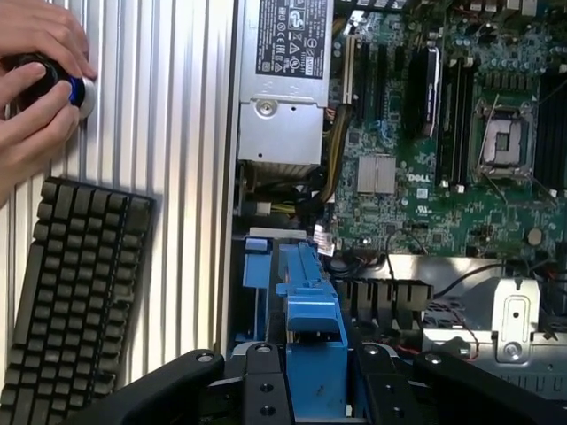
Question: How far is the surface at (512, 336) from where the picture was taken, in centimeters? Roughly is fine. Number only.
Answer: 35

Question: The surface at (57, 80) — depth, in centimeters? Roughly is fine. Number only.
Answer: 37

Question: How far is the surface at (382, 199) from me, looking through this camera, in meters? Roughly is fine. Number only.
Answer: 0.41

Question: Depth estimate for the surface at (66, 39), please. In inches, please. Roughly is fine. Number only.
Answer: 15

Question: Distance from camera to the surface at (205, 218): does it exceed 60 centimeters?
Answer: No.

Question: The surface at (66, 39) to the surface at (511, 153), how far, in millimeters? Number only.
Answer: 531

